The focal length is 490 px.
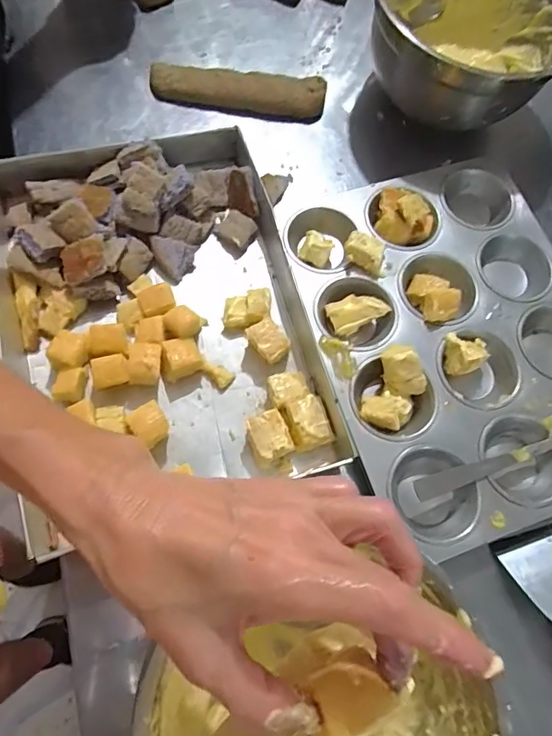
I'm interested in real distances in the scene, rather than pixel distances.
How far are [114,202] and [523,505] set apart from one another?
42.9 centimetres

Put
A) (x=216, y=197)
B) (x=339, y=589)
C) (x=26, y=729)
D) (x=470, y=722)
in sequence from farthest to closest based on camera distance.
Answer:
1. (x=26, y=729)
2. (x=216, y=197)
3. (x=470, y=722)
4. (x=339, y=589)

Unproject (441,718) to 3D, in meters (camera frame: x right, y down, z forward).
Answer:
(0.101, 0.215, 0.311)

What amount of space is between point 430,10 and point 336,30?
108 mm

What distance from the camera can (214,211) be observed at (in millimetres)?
473

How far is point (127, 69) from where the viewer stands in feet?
1.737

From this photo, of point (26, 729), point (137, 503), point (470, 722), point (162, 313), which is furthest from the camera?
point (26, 729)

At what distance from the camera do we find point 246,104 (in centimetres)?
51.3

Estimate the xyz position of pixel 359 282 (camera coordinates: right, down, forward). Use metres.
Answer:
(0.075, -0.079, 0.441)

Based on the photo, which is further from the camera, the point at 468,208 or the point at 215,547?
the point at 468,208

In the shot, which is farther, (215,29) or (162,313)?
(215,29)

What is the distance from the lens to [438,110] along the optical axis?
474 millimetres

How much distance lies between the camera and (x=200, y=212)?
0.460 meters

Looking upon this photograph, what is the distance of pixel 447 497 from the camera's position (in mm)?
404

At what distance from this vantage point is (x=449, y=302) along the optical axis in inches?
16.74

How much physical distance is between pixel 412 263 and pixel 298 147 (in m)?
0.181

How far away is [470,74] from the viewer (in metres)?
0.438

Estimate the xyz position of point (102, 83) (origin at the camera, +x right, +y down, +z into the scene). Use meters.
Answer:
(-0.189, -0.312, 0.521)

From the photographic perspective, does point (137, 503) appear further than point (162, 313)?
No

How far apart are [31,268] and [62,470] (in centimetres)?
27.8

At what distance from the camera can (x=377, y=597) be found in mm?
168

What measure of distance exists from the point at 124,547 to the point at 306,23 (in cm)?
61.1

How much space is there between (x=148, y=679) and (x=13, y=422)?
0.520ft
